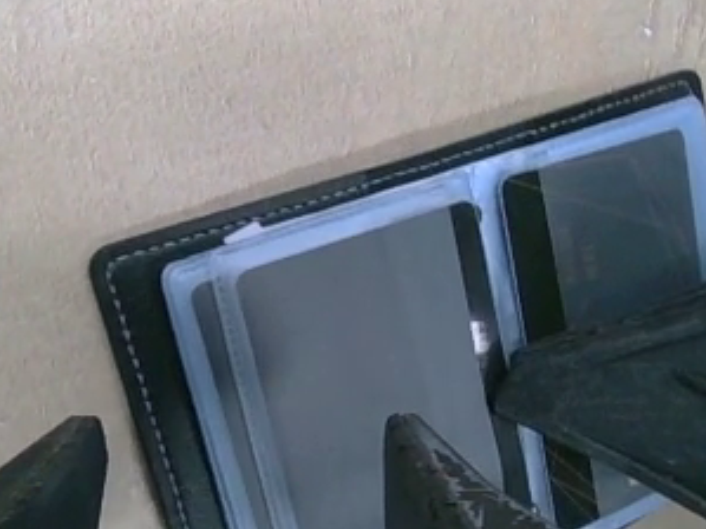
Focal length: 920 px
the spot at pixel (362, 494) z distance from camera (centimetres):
19.4
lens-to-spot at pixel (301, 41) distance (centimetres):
18.7
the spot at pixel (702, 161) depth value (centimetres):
23.1
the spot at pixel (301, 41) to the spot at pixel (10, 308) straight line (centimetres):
7.8
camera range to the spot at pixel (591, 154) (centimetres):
21.6
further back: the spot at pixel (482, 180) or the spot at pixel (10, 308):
spot at pixel (482, 180)
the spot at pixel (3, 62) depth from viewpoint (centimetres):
15.9
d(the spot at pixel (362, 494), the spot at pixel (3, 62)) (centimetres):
11.1
